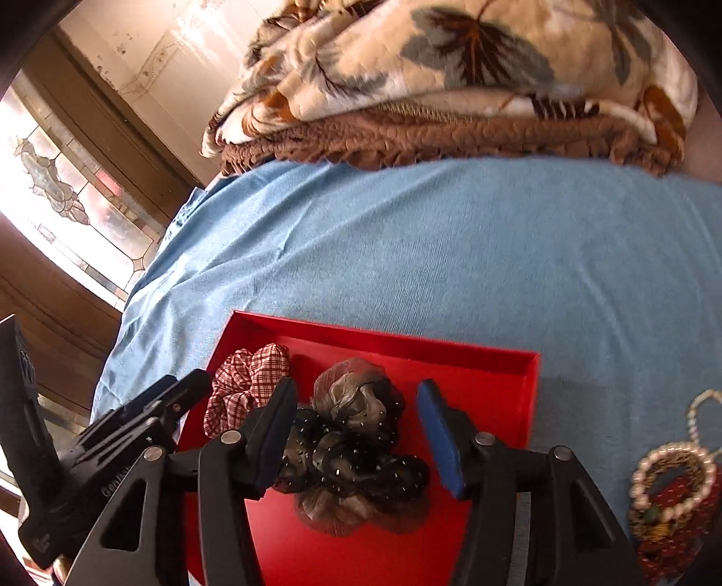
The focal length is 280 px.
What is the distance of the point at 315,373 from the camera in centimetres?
20.3

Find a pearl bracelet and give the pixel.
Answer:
[668, 456]

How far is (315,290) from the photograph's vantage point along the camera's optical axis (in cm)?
25.2

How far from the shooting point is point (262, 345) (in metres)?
0.235

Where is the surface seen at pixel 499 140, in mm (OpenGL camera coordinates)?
(157, 187, -231)

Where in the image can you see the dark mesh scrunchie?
[357,446]

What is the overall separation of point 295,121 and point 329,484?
392mm

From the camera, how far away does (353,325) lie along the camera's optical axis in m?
0.217

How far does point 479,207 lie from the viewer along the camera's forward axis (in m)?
0.222

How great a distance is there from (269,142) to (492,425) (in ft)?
1.724

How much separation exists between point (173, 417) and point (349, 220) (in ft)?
0.779

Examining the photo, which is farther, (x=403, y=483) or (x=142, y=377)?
(x=142, y=377)

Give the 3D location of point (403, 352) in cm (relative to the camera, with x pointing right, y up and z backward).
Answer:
(3.0, -2.6, -17.2)

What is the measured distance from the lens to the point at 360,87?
0.227 m

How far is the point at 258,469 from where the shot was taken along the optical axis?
0.068 meters

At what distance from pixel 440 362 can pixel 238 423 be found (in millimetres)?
145

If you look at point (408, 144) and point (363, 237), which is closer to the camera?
point (363, 237)

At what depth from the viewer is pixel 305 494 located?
5.08 inches

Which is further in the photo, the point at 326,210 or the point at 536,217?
the point at 326,210
